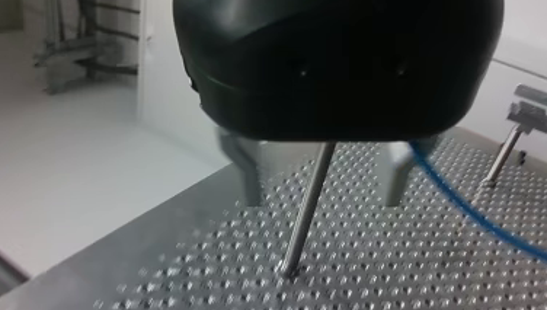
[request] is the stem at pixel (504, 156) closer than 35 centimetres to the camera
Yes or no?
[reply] no
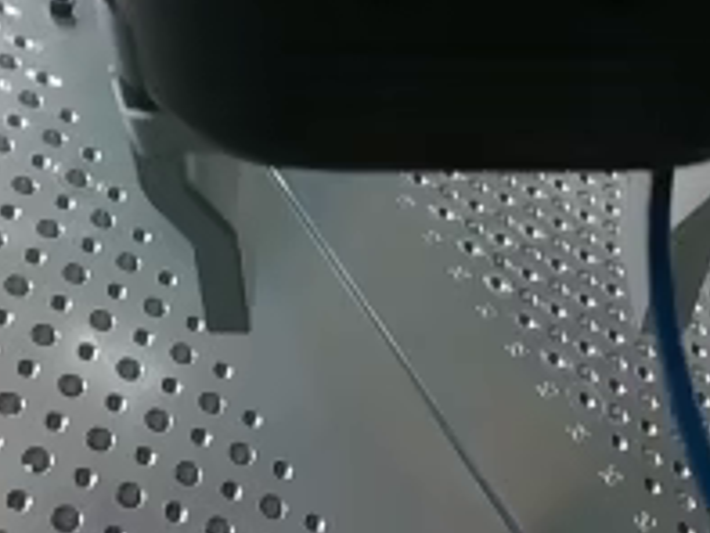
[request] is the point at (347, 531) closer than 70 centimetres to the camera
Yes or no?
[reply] yes
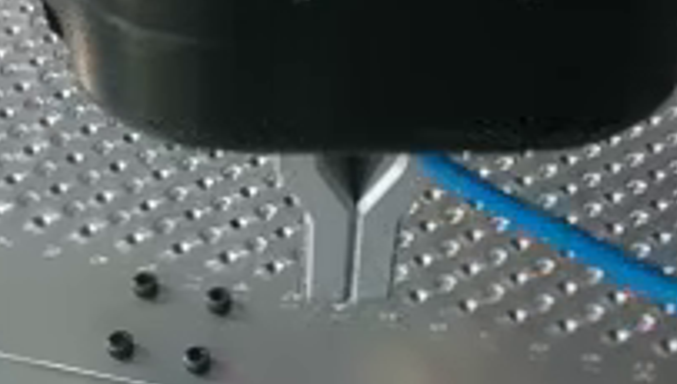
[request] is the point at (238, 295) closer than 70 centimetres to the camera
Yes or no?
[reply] yes
